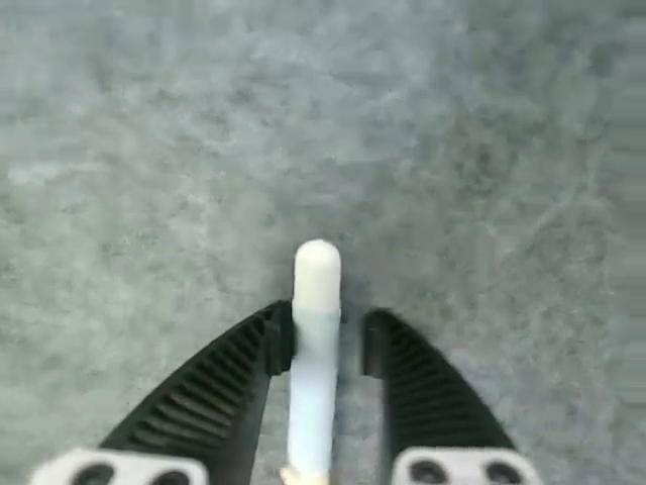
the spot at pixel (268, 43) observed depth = 0.10 metres.
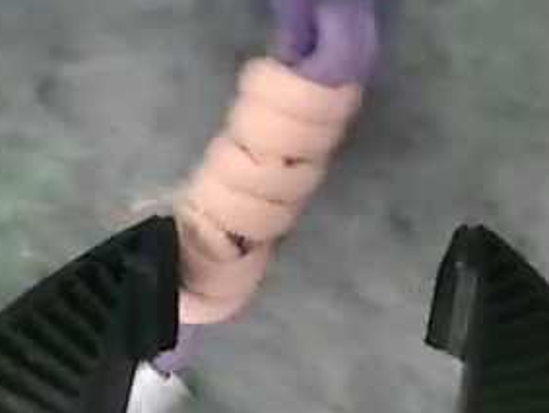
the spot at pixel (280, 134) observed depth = 0.12 metres.
